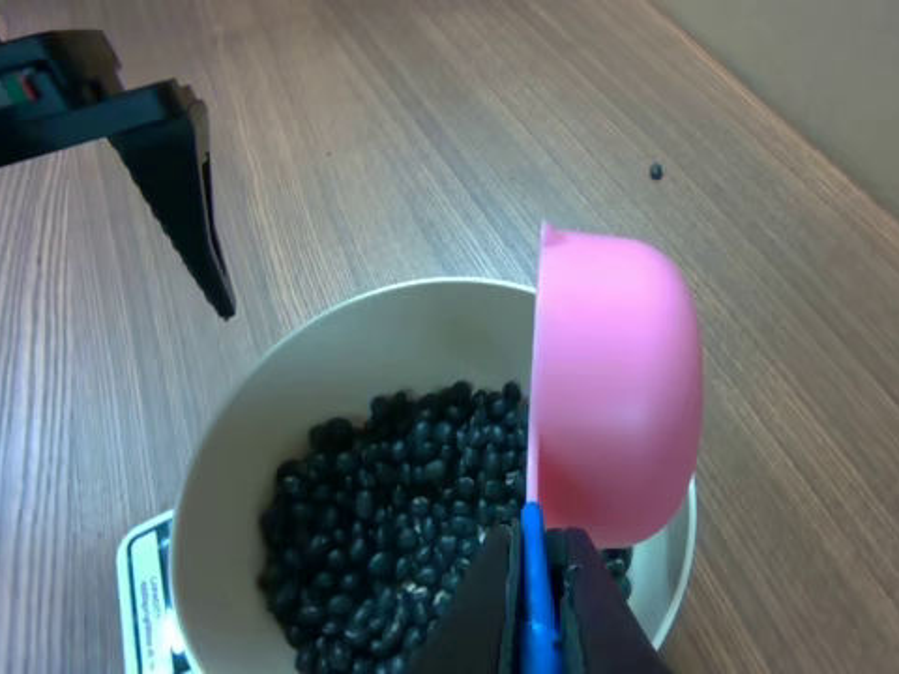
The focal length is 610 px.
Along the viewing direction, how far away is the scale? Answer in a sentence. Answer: That's 24.9 centimetres.
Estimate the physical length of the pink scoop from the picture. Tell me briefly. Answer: Maybe 6.9 centimetres.
